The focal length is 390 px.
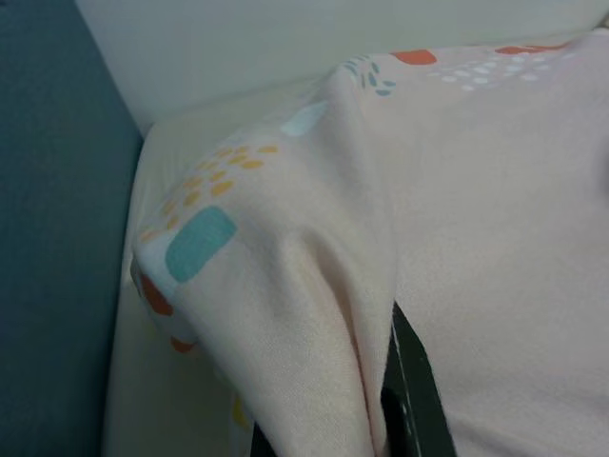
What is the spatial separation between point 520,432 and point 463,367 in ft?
0.057

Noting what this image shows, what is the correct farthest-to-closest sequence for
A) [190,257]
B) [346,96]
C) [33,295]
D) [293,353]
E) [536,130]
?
[33,295], [536,130], [346,96], [190,257], [293,353]

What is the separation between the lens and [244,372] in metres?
0.066

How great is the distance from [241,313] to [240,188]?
0.122 feet

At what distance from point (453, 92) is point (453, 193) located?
2.62 inches

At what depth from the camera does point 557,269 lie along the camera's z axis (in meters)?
0.120

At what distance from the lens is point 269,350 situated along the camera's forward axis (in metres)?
0.067

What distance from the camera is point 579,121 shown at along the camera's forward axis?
0.541 ft

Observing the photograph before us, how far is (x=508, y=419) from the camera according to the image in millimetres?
91

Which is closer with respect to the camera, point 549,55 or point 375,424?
point 375,424

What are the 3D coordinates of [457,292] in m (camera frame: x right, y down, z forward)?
(0.041, 0.018, 0.109)

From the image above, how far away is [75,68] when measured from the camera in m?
0.539

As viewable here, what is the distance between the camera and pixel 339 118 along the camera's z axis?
0.125 m

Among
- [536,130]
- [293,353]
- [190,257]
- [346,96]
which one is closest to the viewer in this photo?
[293,353]

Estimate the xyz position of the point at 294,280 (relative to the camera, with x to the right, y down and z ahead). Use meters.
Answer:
(-0.003, 0.010, 0.073)

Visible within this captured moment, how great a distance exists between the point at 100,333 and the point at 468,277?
470 millimetres

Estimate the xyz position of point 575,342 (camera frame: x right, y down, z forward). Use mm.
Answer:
(71, 31, 104)

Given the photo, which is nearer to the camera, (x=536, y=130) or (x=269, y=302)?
(x=269, y=302)

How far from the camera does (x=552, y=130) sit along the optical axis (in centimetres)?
16.4

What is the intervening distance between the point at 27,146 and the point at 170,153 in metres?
0.345

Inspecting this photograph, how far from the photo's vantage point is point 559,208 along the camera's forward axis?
136 millimetres

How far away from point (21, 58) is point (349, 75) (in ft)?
1.425

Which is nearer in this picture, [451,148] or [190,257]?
[190,257]
